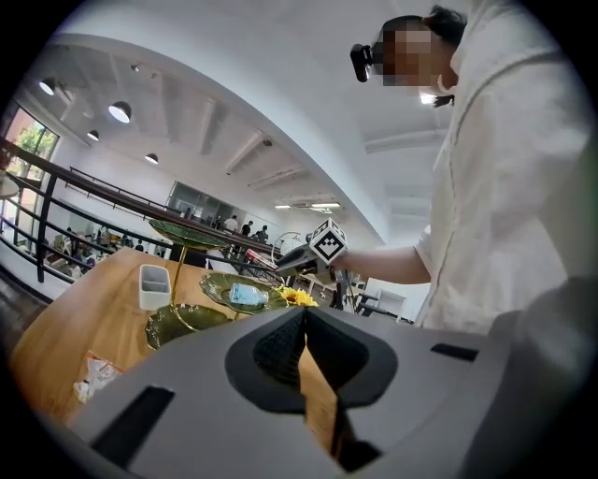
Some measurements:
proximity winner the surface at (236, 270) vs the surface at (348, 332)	surface at (348, 332)
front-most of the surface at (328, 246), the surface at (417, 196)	surface at (328, 246)
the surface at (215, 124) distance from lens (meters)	2.9
